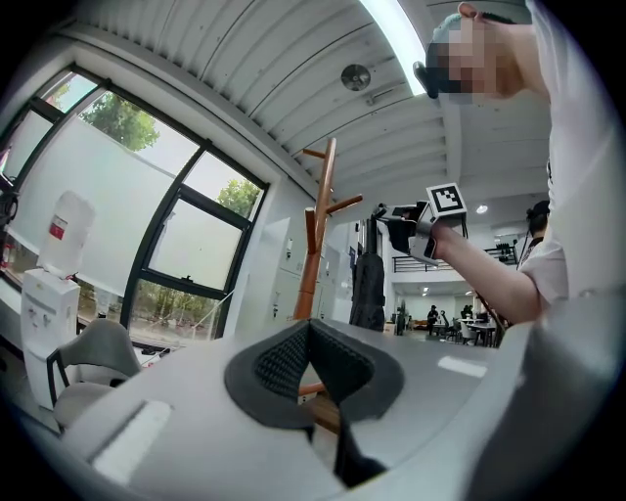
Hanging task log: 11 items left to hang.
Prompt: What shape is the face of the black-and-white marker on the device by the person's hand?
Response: The marker's face is roughly square.

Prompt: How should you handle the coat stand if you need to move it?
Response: Grip the pole and keep it upright

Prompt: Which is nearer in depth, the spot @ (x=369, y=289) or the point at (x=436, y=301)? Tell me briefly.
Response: Looks like the spot @ (x=369, y=289).

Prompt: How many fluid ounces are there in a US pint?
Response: There are 16 US fluid ounces in a US pint.

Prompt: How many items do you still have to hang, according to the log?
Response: 11 items

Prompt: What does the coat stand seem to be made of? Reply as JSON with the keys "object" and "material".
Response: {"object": "coat stand", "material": "wood"}

